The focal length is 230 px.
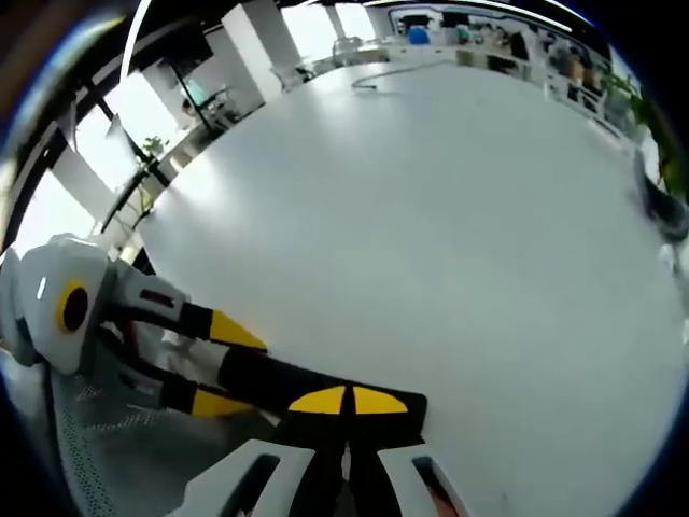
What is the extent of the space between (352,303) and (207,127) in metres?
2.141

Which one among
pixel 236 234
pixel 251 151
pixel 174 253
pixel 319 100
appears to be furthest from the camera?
pixel 319 100

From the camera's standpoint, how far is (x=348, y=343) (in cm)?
15.3

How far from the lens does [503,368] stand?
11.4 centimetres

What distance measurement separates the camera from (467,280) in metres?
0.150

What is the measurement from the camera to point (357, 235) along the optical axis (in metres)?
0.197

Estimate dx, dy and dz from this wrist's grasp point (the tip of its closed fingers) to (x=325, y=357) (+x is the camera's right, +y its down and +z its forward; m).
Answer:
(-0.026, -0.001, 0.024)

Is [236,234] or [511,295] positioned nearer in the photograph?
[511,295]

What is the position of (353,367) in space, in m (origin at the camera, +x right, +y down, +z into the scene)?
(0.005, 0.059, 0.144)

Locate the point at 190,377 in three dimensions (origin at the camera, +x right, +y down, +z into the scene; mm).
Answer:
(-152, 96, 169)

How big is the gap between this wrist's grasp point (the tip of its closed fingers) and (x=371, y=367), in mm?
14

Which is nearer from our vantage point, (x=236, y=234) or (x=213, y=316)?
(x=213, y=316)

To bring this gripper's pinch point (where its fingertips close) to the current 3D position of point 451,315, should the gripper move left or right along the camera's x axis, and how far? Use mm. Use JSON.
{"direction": "right", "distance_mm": 61}

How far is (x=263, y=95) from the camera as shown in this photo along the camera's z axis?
124.30 inches

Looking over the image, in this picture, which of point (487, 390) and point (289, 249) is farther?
point (289, 249)

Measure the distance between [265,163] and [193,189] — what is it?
0.219m

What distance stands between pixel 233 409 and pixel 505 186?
31.2cm

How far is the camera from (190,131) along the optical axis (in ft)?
4.379

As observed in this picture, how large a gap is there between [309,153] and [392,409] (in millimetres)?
334

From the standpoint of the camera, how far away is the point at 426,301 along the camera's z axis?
152 mm

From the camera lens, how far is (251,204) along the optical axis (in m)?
0.273

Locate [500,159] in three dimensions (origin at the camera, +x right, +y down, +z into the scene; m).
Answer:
(0.187, -0.145, 0.202)

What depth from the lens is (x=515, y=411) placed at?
3.82 inches

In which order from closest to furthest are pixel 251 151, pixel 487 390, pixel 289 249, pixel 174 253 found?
1. pixel 487 390
2. pixel 289 249
3. pixel 174 253
4. pixel 251 151

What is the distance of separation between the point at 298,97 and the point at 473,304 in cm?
78.5

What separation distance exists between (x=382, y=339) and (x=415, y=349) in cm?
2.3

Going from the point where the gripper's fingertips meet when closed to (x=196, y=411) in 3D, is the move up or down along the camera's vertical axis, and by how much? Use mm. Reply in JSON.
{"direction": "down", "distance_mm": 30}
